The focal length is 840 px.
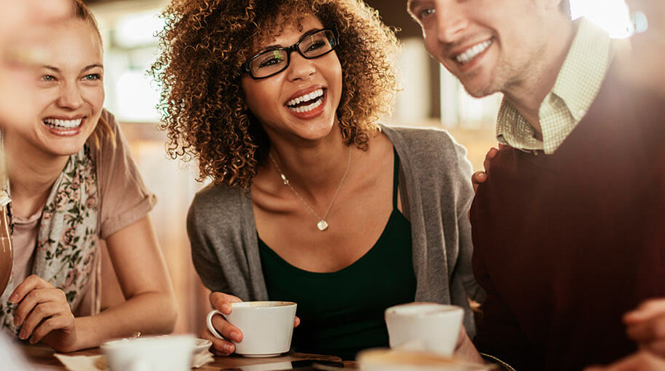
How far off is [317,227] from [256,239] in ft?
0.51

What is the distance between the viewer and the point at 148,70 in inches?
91.6

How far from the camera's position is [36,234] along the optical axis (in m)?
1.97

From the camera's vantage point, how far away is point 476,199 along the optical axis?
1.69m

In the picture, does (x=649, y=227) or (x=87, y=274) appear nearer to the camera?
(x=649, y=227)

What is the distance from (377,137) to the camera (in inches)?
83.4

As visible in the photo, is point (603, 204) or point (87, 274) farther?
point (87, 274)

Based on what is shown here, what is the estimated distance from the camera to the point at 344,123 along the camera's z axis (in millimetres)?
2071

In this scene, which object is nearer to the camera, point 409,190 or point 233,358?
point 233,358

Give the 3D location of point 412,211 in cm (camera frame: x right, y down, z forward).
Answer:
(18, 6, 192)

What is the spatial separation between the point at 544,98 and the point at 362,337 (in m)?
0.66

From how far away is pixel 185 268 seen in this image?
9.42 feet

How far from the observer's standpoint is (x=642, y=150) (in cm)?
138

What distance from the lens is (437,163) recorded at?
1.98m

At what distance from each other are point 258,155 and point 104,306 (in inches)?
25.9

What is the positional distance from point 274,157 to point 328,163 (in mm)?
167

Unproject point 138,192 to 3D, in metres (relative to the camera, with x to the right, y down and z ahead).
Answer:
(-0.48, 0.02, 2.09)

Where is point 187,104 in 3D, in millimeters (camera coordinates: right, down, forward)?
(-363, -203, 2110)

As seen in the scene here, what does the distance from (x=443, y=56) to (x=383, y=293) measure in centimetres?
55

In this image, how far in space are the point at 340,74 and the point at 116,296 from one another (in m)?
0.94

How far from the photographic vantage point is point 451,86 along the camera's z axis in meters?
5.89
